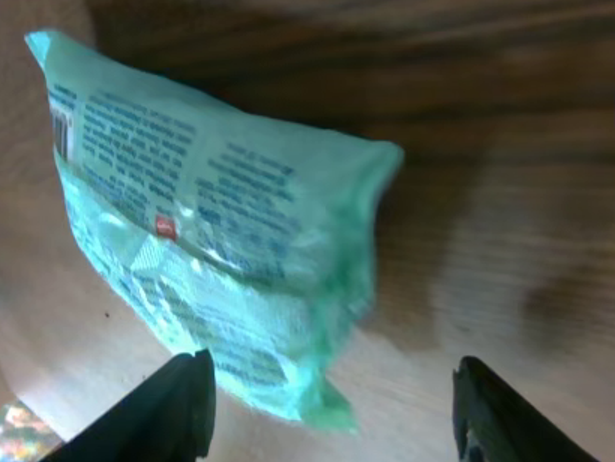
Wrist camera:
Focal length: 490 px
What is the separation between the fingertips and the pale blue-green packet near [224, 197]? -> 41mm in a straight line.
